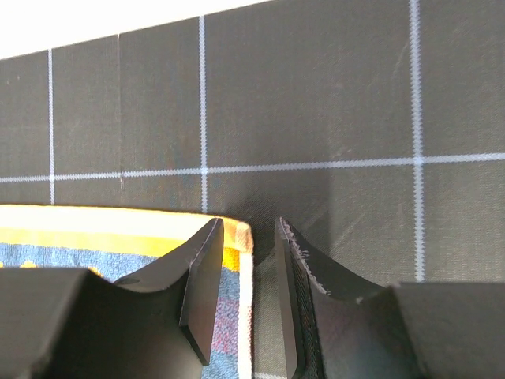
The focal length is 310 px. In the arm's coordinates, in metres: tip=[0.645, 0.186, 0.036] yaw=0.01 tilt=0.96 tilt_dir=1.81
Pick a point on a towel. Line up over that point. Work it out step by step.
Towel: at (111, 241)
Spot straight below the gripper: (252, 225)
Gap right in the image ≈ -0.086 m
Gap up in the image ≈ -0.011 m
Image right, in the arm's axes = (cos(yaw), sin(yaw)) = (cos(0.01), sin(0.01)) = (1.000, 0.010)
Image up, in the arm's axes = (-sin(yaw), cos(yaw)) = (-0.010, 1.000)
Move = gap right × image right + gap up × image up = -0.086 × (1.000, 0.010) + (-0.011) × (-0.010, 1.000) = (-0.086, -0.012) m
Goal = tip + move = (0.645, 0.186) + (-0.086, -0.012) = (0.559, 0.174) m
Length of the move = √((-0.086)² + (-0.012)²) = 0.087 m
Lined up already (within 0.02 m)? 0.087 ≥ 0.02, so no
